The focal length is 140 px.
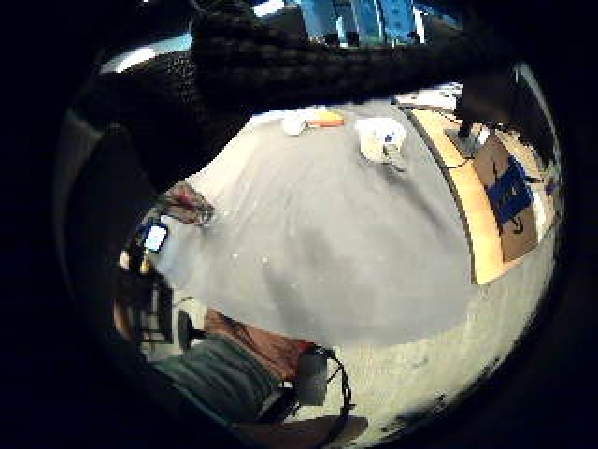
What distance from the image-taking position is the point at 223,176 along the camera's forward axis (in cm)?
47.4

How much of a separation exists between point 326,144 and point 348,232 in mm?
292

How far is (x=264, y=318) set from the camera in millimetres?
242

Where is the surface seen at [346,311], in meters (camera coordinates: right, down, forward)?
(0.084, 0.200, 0.224)

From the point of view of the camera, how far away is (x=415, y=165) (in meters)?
0.326

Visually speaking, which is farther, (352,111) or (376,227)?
(352,111)

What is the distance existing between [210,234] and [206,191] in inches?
7.16

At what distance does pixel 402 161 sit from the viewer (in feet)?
0.890

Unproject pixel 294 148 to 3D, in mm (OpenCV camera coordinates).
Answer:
(-25, -187, 462)

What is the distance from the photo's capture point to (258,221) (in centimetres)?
35.3

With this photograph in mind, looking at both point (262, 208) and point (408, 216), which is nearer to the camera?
point (408, 216)

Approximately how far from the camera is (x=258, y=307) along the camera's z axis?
0.255 m

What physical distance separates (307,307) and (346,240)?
157 millimetres

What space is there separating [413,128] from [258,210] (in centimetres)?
59.0

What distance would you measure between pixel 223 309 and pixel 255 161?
44.6 centimetres

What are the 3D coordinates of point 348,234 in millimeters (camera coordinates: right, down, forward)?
(99, 64, 294)

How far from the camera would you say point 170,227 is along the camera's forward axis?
0.420 metres

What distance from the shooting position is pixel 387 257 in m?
0.253

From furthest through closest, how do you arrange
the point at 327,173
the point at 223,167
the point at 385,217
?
the point at 223,167 → the point at 327,173 → the point at 385,217

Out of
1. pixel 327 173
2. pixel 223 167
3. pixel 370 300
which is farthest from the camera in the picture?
pixel 223 167

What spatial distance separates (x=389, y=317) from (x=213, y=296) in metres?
0.388

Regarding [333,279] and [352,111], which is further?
[352,111]

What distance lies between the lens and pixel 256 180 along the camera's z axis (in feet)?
1.392
